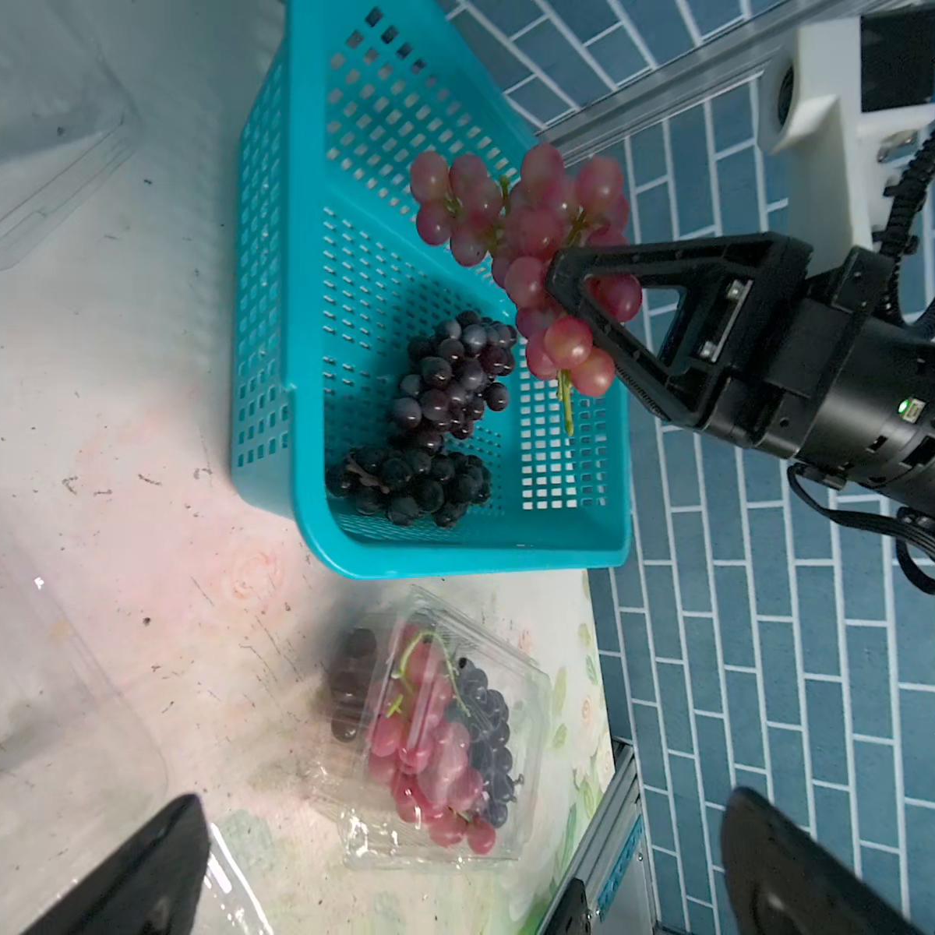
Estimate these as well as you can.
Query: What forward distance along the approach axis separates the fingertips from the container at x=436, y=712 in centimetres? Answer in JSON.
Result: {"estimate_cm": 14.4}
Query: What forward distance along the approach axis separates the fingertips from the teal basket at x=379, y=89 in centimetres? Answer in JSON.
Result: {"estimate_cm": 27.1}
Query: Before grasping the container at x=436, y=712, does the gripper need to go left? Answer in JSON.
Result: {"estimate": true}
Query: sideways and vertical correction to aim the gripper at the teal basket in centimetres? Answer in JSON. Count right and down as positive.
Result: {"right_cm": -4.4, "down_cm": -14.4}
